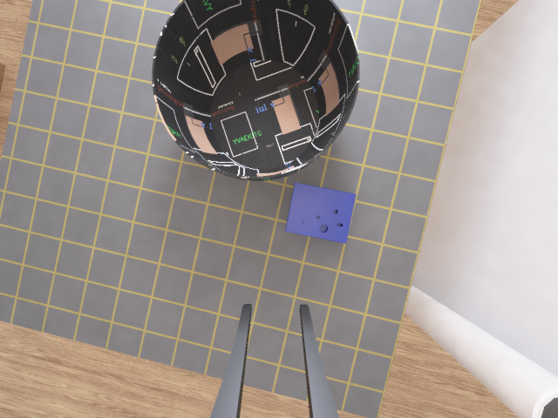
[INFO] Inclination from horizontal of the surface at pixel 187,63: 79 degrees
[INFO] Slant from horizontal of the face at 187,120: 75 degrees
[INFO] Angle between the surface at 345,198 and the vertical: 90 degrees
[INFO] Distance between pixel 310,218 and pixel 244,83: 23.9cm
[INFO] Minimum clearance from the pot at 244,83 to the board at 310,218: 2.0cm
